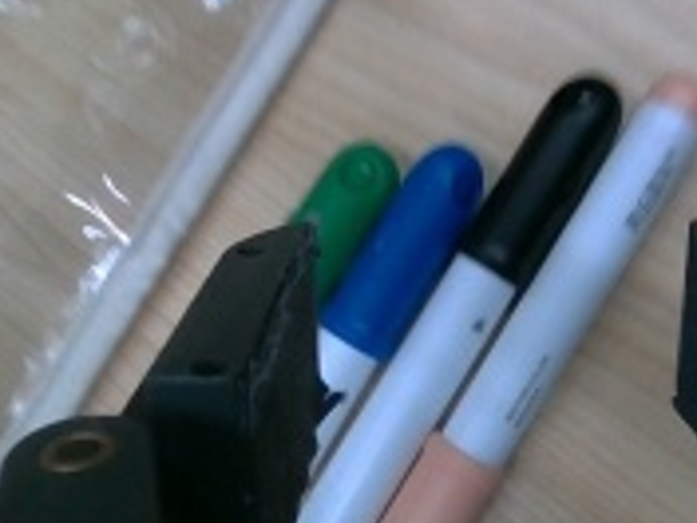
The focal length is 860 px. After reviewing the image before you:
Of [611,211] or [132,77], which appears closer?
[611,211]

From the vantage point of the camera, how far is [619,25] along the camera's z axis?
186mm

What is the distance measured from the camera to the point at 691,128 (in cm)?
16.9

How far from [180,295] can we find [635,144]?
0.11 meters

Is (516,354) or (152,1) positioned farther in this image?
(152,1)

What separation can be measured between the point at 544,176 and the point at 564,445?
5.7cm

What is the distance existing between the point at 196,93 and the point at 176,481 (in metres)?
0.14

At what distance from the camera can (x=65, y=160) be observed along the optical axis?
0.21 metres

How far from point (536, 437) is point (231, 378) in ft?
0.40

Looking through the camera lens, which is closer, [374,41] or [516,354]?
[516,354]

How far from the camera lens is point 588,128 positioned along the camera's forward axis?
0.17 m

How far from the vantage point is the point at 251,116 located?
0.653ft

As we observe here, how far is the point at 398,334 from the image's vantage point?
17.9 centimetres

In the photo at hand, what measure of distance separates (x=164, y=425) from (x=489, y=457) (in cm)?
10.9

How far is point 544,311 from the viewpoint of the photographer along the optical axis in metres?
0.17

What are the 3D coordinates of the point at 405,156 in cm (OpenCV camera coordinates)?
(1.3, -2.4, 19.4)

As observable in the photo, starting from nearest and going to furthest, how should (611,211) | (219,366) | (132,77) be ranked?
(219,366), (611,211), (132,77)

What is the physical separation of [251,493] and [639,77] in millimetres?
144

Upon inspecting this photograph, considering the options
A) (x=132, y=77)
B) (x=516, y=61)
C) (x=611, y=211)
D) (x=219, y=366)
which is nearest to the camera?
(x=219, y=366)

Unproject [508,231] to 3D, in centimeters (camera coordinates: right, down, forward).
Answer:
(3.3, -0.6, 17.3)

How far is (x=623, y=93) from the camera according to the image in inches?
7.26

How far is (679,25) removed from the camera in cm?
18.3

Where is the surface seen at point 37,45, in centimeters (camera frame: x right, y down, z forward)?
(-7.6, -5.3, 21.8)
